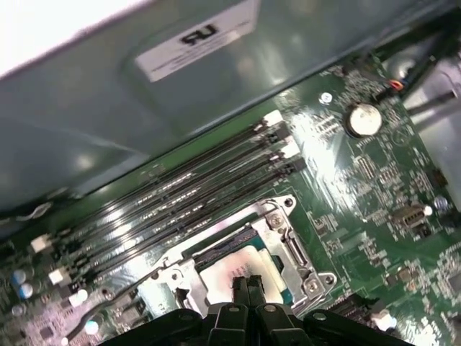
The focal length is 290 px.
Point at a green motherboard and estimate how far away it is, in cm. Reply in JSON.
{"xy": [369, 218], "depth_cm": 18.3}
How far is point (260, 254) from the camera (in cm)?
17.2
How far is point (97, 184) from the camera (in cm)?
17.3
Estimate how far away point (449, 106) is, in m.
0.199
